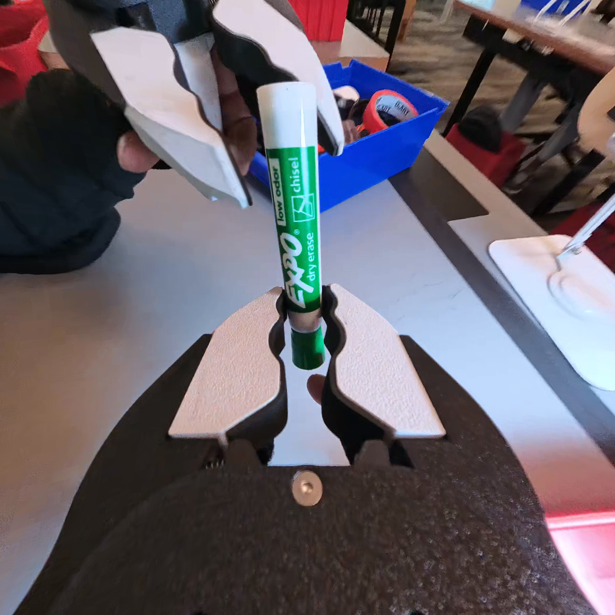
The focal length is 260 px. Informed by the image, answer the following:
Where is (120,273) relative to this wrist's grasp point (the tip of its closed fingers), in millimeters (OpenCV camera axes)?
(-222, -32, 163)

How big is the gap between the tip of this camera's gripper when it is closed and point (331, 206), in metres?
0.30

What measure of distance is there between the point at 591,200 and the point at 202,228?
8.547ft

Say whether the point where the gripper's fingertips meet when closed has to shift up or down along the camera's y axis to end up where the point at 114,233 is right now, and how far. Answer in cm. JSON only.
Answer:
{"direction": "up", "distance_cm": 8.7}

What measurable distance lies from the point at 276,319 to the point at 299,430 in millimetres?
172

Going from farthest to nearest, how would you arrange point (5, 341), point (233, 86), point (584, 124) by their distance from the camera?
1. point (584, 124)
2. point (5, 341)
3. point (233, 86)

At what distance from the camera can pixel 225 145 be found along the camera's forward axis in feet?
0.31

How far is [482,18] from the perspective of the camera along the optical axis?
4.803ft

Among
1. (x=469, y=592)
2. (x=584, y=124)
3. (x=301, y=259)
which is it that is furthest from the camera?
(x=584, y=124)

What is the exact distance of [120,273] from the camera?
1.006 feet

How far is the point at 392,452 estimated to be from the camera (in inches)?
2.49

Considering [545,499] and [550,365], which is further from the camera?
[550,365]

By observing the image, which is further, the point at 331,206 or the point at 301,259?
the point at 331,206

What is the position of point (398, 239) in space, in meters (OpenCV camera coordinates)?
(0.135, -0.101, 0.381)

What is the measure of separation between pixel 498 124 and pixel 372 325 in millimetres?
1948

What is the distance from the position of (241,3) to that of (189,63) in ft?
0.12

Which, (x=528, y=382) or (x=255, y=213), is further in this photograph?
(x=255, y=213)

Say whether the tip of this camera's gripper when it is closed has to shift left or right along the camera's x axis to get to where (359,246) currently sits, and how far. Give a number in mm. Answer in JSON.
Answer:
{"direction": "right", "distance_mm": 74}

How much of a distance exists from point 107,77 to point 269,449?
0.25 m

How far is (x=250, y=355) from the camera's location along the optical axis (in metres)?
0.09

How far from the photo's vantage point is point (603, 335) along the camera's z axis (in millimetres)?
315

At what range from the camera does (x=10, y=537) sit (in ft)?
0.60

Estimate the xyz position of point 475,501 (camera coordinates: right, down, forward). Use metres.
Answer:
(0.033, 0.038, 0.051)

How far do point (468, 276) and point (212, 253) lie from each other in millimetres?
346

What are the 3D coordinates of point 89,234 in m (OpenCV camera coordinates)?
(-0.261, -0.088, 0.309)

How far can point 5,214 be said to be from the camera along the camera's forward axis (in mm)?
233

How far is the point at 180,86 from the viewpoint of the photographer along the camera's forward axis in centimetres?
10.0
